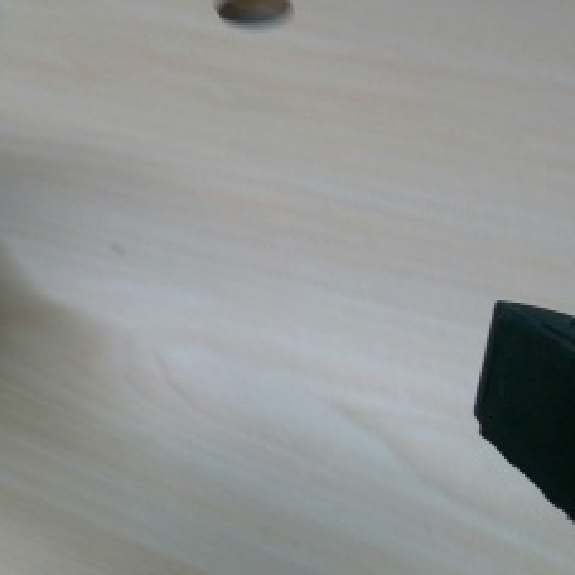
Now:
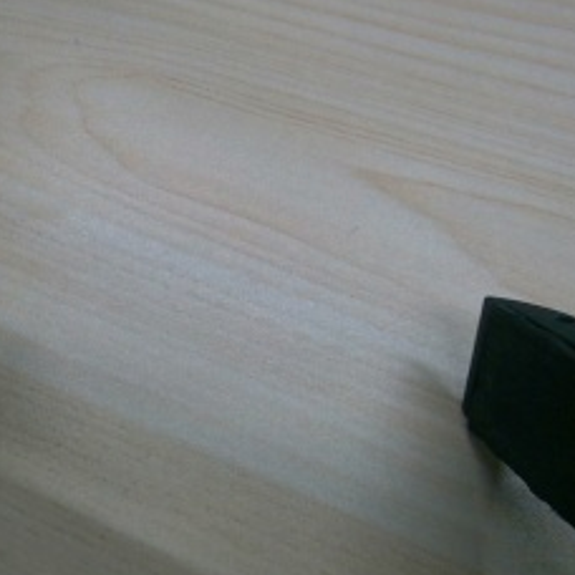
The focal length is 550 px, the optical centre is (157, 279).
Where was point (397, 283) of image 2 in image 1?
[358, 479]
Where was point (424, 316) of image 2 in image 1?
[375, 501]
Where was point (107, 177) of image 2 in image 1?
[181, 413]
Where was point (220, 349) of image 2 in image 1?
[256, 526]
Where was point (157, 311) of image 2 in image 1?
[218, 503]
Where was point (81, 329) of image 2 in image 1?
[176, 515]
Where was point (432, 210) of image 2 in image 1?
[379, 428]
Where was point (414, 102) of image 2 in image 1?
[367, 349]
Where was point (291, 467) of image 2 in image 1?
out of view
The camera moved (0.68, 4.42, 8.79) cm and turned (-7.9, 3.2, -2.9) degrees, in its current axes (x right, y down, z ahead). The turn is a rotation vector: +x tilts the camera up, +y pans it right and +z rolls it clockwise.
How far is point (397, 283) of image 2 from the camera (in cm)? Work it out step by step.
In image 1: (358, 479)
Lens distortion: small
Without the rotation = (358, 479) rotated by (7.9, -3.2, 2.9) degrees = (309, 403)
Disparity in y = 403 - 283 = 120 px
Pixels from centre = 403 - 279 = 124 px
Depth = (focal length × move down - pixels from centre × move ahead) / disparity = (550 × 4.42 - 124 × 8.79) / 120 = (2431 - 1089.96) / 120 = 1341.04 / 120 = 11.2 cm
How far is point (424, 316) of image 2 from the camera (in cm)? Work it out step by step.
In image 1: (375, 501)
Lens distortion: small
Without the rotation = (375, 501) rotated by (7.9, -3.2, 2.9) degrees = (323, 423)
Disparity in y = 423 - 316 = 107 px
Pixels from centre = 423 - 279 = 144 px
Depth = (focal length × move down - pixels from centre × move ahead) / disparity = (550 × 4.42 - 144 × 8.79) / 107 = (2431 - 1265.76) / 107 = 1165.24 / 107 = 10.9 cm
